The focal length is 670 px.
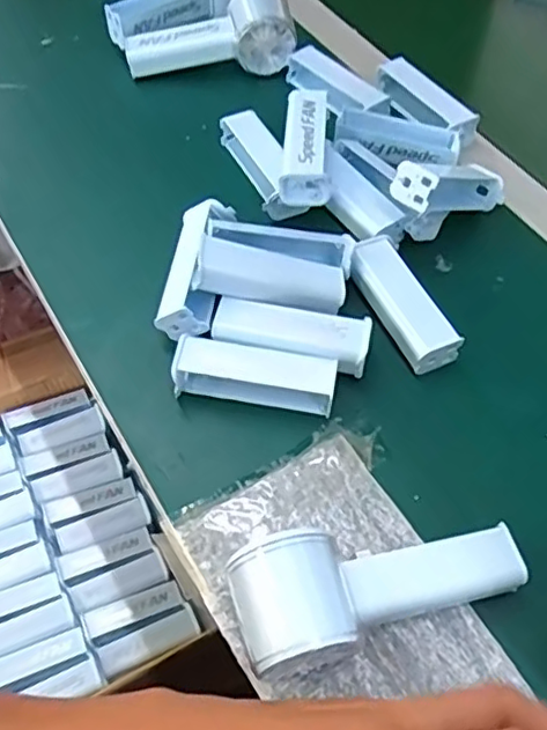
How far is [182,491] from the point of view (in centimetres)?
40.2

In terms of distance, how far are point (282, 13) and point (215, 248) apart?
280mm

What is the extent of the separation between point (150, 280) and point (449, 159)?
254 millimetres

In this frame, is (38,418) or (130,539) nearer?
(130,539)

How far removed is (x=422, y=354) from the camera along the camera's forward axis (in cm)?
43.3

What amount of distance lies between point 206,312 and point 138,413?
0.268 ft

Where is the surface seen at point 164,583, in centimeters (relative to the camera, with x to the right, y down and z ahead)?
(-11.5, 23.0, 70.0)

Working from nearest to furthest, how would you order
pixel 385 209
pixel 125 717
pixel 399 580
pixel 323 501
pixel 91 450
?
1. pixel 125 717
2. pixel 399 580
3. pixel 323 501
4. pixel 385 209
5. pixel 91 450

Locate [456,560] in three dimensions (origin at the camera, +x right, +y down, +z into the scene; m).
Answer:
(0.095, 0.102, 0.347)

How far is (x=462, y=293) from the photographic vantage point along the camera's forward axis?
0.493 meters

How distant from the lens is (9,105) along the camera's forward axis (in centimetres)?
62.1

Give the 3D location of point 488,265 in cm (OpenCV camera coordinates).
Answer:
(16.0, -7.4, 50.6)

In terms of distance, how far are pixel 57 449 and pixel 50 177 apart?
34.1 cm

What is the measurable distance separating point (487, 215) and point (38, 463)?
22.00 inches

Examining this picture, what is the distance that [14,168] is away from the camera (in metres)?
0.580

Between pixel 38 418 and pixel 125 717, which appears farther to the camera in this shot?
pixel 38 418

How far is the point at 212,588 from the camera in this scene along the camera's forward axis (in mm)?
366

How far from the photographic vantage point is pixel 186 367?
425 mm

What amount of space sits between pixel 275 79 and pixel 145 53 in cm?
12.1

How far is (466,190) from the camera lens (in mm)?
521

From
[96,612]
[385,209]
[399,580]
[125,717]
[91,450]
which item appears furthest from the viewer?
[91,450]

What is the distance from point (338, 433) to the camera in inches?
16.67
